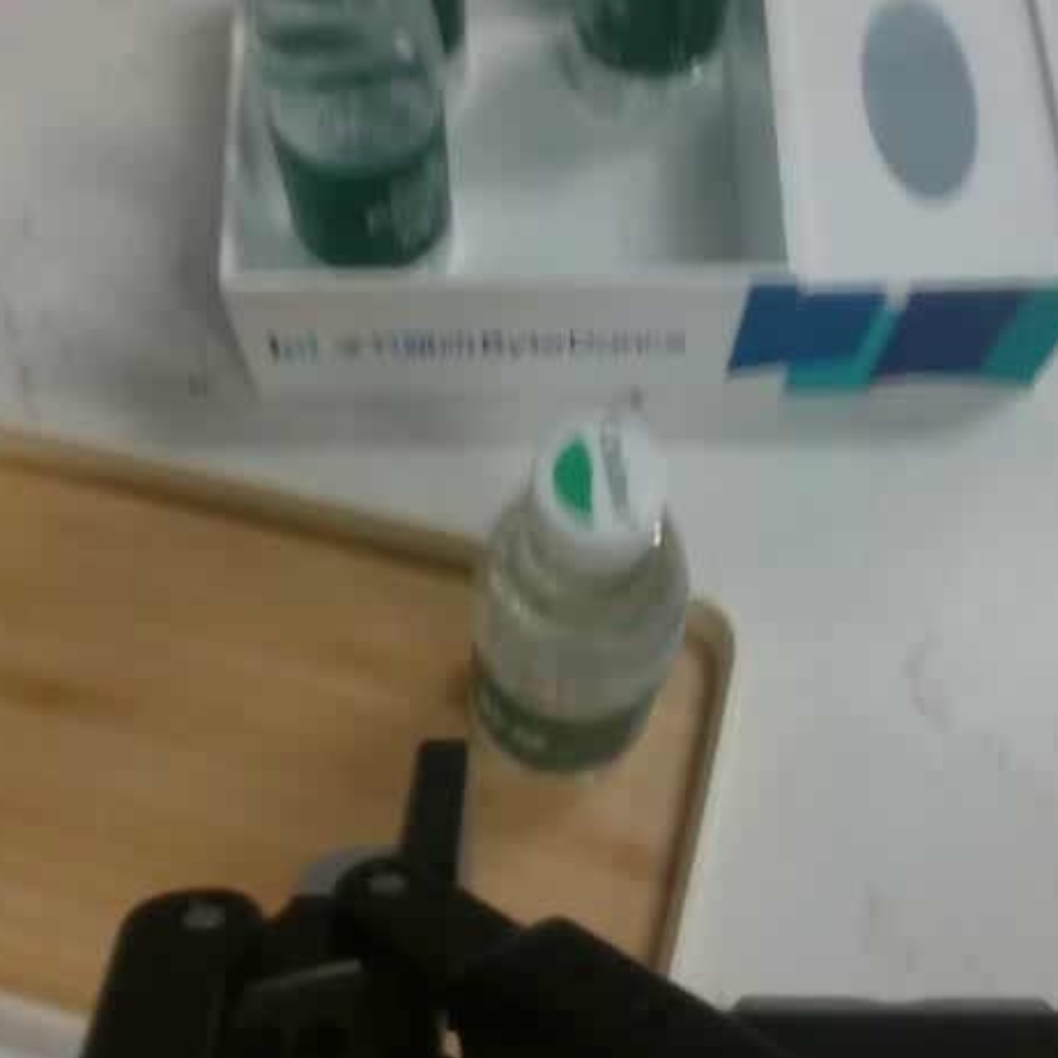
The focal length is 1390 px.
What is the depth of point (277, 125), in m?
0.443
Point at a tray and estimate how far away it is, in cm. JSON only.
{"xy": [104, 695], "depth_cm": 47.1}
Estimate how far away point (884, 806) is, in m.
0.463
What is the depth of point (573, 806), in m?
0.463
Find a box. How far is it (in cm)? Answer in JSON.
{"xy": [907, 210], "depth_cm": 47.0}
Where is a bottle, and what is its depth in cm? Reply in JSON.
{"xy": [583, 612], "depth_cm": 36.3}
